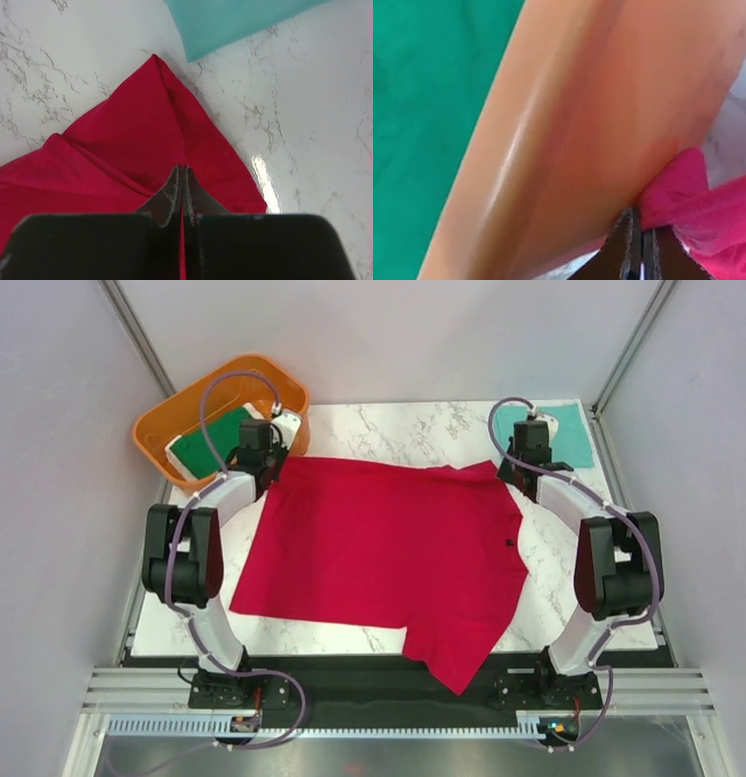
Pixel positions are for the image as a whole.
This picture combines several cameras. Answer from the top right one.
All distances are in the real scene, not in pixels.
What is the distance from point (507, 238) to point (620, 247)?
0.134 ft

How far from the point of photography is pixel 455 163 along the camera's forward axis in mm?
213

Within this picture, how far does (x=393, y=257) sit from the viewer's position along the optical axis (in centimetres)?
22.8

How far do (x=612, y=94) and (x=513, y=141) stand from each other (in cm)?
3.2

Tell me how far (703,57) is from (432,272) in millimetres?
95

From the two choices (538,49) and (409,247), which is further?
(409,247)

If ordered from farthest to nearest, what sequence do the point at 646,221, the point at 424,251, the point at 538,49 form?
the point at 424,251 > the point at 646,221 > the point at 538,49

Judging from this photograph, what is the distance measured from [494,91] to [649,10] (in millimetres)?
36

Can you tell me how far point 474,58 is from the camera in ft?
0.72

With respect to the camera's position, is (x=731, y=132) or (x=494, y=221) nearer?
(x=494, y=221)

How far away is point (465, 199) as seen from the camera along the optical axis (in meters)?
0.07

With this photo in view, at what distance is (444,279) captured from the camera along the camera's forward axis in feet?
0.25

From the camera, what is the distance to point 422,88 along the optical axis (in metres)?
0.24

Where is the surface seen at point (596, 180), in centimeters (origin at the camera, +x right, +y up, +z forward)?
(0.8, -0.9, 11.2)

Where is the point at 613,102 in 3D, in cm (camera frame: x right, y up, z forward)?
(1.1, 0.7, 10.0)

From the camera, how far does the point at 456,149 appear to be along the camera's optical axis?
8.44 inches

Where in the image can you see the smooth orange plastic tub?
(618, 37)

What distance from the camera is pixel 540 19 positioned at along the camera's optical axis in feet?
0.22
